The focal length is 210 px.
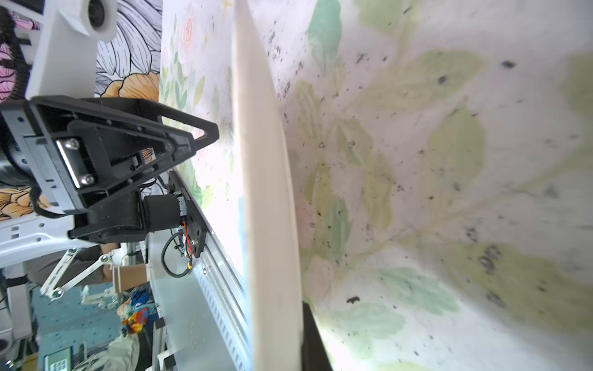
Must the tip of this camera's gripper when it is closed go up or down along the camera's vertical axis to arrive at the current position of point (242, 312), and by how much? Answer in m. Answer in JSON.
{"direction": "down", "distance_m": 0.096}

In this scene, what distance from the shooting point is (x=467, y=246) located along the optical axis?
0.102m

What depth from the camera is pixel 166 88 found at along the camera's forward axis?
46.2 centimetres

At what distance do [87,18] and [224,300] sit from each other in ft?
1.027

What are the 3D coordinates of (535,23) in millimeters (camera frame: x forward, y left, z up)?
(82, -96, 64)

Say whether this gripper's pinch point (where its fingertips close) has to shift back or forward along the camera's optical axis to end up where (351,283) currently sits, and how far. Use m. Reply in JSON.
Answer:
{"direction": "forward", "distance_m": 0.058}

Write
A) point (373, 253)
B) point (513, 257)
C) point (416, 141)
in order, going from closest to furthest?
point (513, 257) → point (416, 141) → point (373, 253)

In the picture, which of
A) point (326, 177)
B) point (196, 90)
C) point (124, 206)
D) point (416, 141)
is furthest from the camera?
point (196, 90)

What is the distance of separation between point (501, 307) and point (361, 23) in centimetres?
16.3

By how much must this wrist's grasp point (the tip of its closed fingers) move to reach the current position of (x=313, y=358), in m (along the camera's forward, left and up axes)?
(-0.031, -0.008, 0.004)

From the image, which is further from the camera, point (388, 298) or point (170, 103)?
point (170, 103)

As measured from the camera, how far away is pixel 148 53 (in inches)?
19.65

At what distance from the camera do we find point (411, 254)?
0.121 meters

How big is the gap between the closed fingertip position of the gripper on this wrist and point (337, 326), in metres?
0.091

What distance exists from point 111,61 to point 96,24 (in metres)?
0.443

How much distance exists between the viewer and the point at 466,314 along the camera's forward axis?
0.104m

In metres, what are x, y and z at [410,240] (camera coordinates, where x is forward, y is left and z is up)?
(0.121, -0.070, -0.024)

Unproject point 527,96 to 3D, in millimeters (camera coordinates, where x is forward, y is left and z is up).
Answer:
(85, -97, 38)

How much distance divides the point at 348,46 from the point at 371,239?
0.122 m

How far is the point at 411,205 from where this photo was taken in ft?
0.390

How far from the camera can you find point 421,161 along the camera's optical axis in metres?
0.114

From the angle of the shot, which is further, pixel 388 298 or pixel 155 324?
pixel 155 324

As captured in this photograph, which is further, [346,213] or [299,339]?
[346,213]

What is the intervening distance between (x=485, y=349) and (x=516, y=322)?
0.020 m

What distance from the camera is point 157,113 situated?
8.17 inches

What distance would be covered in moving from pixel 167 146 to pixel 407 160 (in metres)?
0.156

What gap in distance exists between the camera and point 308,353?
0.214 ft
